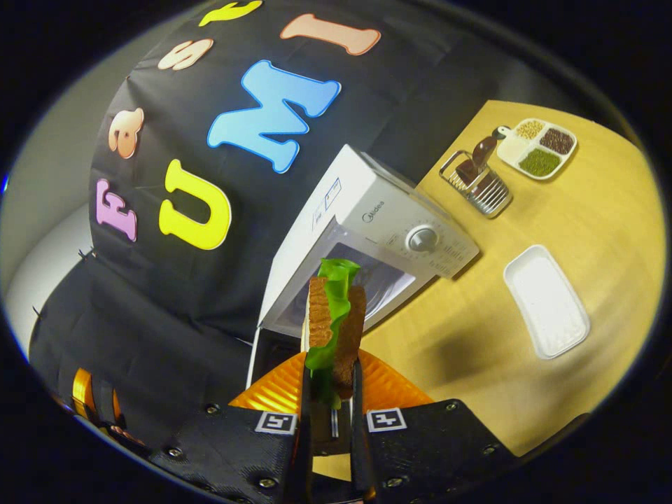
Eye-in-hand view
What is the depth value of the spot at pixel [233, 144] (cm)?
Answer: About 49.3 centimetres.
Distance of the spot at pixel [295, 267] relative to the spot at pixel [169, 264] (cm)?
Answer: That's roughly 68.9 centimetres.
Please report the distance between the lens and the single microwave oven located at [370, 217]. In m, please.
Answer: Estimated at 0.257 metres.
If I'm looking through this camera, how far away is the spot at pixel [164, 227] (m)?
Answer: The spot at pixel [164, 227] sits about 0.595 metres away.
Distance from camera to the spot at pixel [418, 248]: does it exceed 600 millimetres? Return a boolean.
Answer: false
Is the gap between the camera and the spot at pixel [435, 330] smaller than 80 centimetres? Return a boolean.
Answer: true
